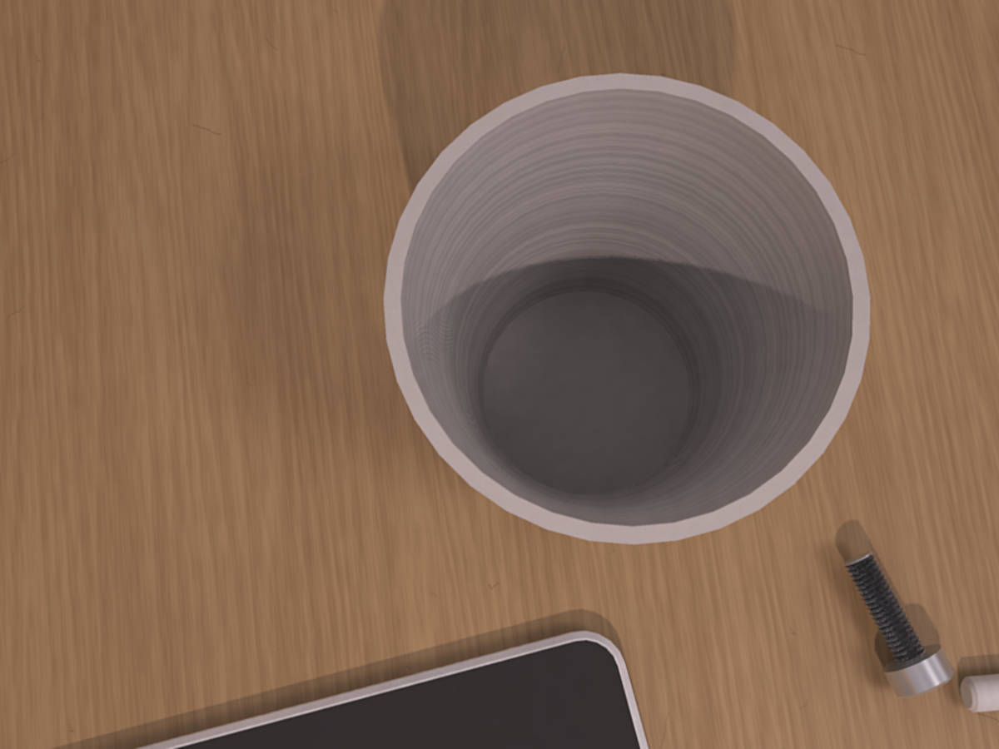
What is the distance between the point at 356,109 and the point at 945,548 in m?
0.196

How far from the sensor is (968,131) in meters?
0.292

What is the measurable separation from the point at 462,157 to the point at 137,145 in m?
0.140

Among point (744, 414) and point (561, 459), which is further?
point (561, 459)

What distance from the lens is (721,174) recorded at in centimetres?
20.8

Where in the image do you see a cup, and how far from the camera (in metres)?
(627, 309), 0.279 metres

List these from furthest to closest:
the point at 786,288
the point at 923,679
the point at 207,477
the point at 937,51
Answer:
the point at 937,51
the point at 207,477
the point at 923,679
the point at 786,288

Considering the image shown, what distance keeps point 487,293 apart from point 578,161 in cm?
4.5

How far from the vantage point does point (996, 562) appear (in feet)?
0.884

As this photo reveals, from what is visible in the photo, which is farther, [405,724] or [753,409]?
[405,724]

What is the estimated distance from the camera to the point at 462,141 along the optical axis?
191 mm

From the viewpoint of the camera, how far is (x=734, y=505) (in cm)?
17.8

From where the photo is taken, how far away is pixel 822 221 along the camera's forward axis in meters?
0.191

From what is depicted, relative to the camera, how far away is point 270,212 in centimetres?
28.8

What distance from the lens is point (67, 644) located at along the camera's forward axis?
0.266 m

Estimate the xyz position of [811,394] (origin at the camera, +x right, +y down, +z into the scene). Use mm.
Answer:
(57, 4, 193)

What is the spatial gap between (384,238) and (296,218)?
0.081ft

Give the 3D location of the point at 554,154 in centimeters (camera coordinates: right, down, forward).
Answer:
(1.1, -4.4, 21.1)
